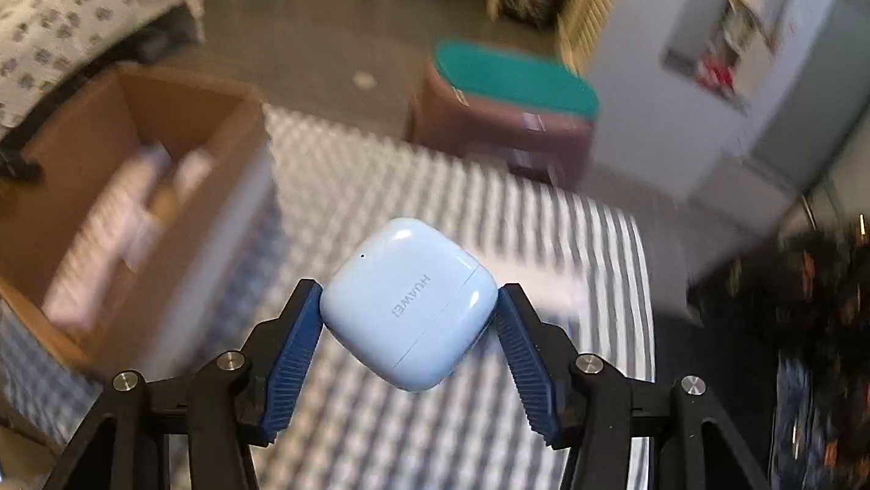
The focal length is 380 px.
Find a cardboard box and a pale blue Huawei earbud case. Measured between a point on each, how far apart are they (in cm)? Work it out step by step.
Cardboard box: at (104, 147), depth ≈ 28.2 cm
Pale blue Huawei earbud case: at (411, 311), depth ≈ 10.5 cm
Difference in the image plane ≈ 31.3 cm
Depth difference = 28.2 - 10.5 = 17.7 cm
Total distance = sqrt(difference in the image plane^2 + depth difference^2) = sqrt(31.3^2 + 17.7^2) = 36.0 cm
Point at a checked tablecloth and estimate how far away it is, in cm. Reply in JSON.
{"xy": [411, 465], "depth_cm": 20.0}
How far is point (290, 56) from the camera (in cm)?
150.4
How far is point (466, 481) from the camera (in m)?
0.195
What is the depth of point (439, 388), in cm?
24.1
